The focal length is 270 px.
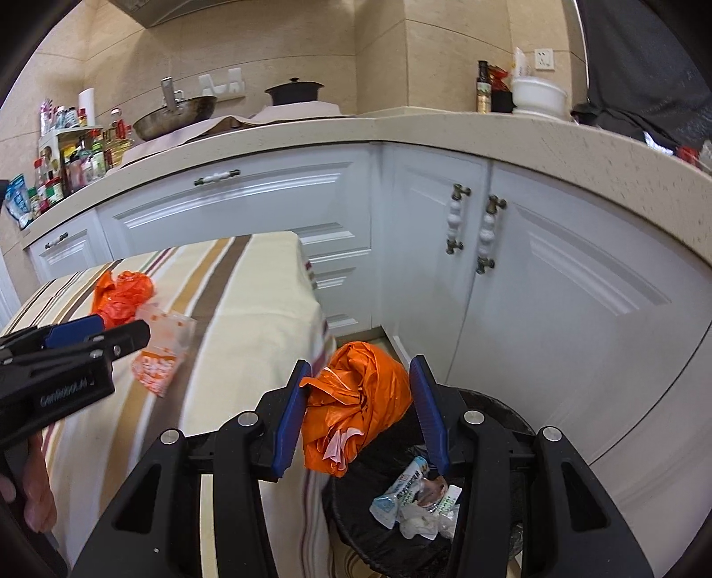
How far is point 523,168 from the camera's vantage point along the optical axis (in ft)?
0.855

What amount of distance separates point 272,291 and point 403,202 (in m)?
0.445

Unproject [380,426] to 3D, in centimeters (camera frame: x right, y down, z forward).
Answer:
(0.9, 5.3, 10.4)

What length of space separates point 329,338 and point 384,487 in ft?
0.794

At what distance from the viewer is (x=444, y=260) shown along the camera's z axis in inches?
19.39

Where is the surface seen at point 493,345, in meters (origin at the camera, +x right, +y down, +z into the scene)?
(0.215, 0.075, 0.400)

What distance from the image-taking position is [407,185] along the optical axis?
22.17 inches

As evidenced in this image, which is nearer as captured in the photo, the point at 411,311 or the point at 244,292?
the point at 244,292

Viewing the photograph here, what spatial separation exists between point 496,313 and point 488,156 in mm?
230

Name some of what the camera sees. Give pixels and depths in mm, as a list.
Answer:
- black trash bin (495, 405): 328 mm
- crumpled orange bag (357, 401): 101 mm

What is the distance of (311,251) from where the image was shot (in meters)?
0.747

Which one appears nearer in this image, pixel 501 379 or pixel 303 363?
pixel 303 363

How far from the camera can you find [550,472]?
48mm

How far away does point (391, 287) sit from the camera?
0.798 metres

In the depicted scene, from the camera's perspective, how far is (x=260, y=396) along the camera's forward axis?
15.6 cm

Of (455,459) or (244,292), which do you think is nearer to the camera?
(455,459)

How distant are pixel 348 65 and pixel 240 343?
1266 millimetres

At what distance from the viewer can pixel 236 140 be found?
50.0 cm
